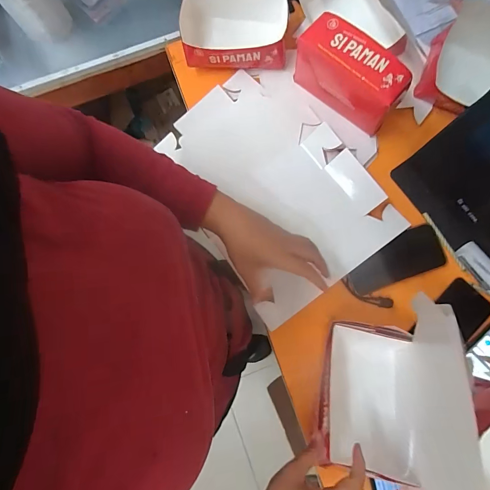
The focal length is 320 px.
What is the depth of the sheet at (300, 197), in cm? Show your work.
Edges: (202, 96), (342, 278)
Actual size: about 40.0 cm
Apparent size = sqrt((342 - 202)^2 + (278 - 96)^2) = 230 px
Depth = focal length * actual size / apparent size = 320 * 40.0 / 230 = 55.7 cm
